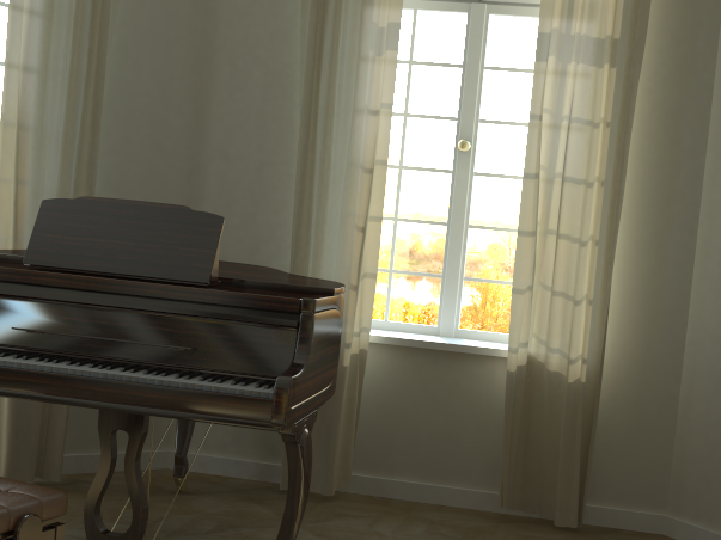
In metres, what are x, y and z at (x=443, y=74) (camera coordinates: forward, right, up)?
(5.85, 0.46, 1.08)

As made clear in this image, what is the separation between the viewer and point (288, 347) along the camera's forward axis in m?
3.70

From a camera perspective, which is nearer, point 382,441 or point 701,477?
point 701,477

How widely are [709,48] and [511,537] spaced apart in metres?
2.62

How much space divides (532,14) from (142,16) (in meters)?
2.06

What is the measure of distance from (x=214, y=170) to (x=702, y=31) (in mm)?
2637

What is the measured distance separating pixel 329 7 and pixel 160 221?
2.03 m

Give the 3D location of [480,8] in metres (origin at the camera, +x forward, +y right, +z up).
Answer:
(5.77, 0.65, 1.42)

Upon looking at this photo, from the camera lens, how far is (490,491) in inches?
217

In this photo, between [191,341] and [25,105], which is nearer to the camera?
[191,341]

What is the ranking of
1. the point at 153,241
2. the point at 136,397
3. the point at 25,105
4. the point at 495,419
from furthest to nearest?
the point at 495,419 > the point at 25,105 > the point at 153,241 > the point at 136,397

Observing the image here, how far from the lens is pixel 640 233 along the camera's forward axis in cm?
534

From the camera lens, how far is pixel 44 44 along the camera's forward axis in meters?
5.14

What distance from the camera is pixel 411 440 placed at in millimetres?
5601

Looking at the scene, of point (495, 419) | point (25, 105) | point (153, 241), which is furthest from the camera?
point (495, 419)

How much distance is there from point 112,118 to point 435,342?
203 cm

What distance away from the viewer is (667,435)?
5.33 m

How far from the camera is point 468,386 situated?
554cm

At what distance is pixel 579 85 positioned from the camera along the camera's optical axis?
5.22 m

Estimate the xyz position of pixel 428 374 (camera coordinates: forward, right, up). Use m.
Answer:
(5.57, 0.36, -0.55)

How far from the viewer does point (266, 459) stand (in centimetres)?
576

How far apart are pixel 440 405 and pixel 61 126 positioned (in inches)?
93.3

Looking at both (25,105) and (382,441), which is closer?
(25,105)
